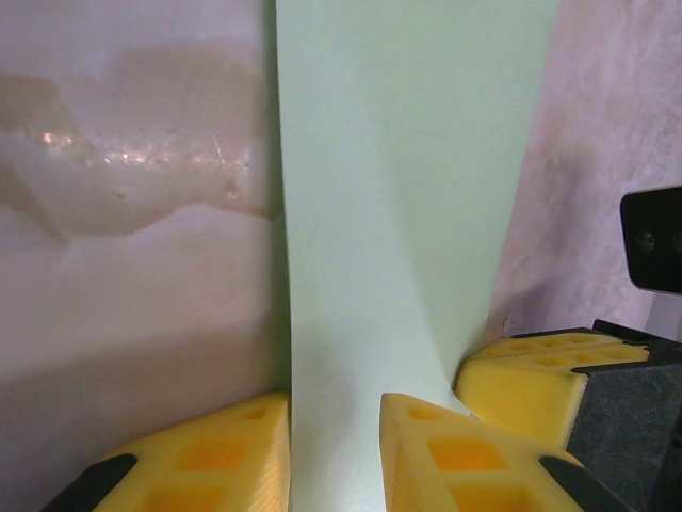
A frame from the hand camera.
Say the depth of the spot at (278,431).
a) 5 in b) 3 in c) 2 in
b)
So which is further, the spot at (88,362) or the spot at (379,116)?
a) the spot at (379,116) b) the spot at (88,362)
a)
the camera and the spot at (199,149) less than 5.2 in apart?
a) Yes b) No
a)
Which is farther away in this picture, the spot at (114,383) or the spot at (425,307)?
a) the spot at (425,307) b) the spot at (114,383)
a)
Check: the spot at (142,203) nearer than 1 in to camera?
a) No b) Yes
a)
